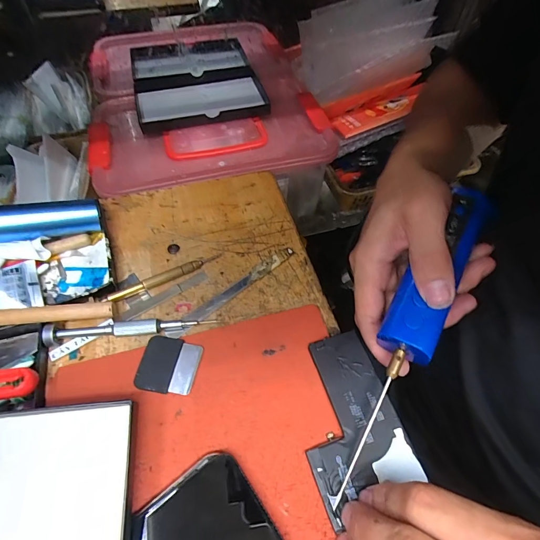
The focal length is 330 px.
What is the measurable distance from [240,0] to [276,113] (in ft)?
0.438

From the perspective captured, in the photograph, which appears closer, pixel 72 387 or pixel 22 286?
pixel 72 387

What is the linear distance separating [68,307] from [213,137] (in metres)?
0.286

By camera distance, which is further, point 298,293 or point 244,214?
point 244,214

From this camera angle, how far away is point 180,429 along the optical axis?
22.0 centimetres

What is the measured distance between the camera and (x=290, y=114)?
47.6 centimetres

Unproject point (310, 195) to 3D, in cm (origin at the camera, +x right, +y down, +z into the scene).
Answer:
(6.0, -11.2, 49.7)

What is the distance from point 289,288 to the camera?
0.286 metres

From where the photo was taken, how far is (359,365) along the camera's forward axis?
24.0cm

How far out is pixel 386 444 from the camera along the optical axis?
212 mm

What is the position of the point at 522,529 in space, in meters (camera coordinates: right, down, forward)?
(0.107, 0.110, 0.141)

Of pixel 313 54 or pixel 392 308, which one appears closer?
pixel 392 308

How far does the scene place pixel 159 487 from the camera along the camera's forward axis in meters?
0.202

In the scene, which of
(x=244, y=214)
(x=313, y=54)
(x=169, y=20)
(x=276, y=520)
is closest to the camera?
(x=276, y=520)

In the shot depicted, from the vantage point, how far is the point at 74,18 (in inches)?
20.09

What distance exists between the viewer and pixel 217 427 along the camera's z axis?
221mm

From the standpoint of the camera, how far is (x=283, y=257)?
0.300 meters

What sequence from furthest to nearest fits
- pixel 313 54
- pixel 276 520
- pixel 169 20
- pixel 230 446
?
pixel 169 20, pixel 313 54, pixel 230 446, pixel 276 520

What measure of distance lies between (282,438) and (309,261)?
0.147 meters

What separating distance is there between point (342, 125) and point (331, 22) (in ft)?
0.428

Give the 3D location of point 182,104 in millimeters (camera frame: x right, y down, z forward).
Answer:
(-123, -230, 463)

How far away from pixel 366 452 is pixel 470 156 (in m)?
0.287

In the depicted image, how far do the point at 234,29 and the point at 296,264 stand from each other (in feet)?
1.625
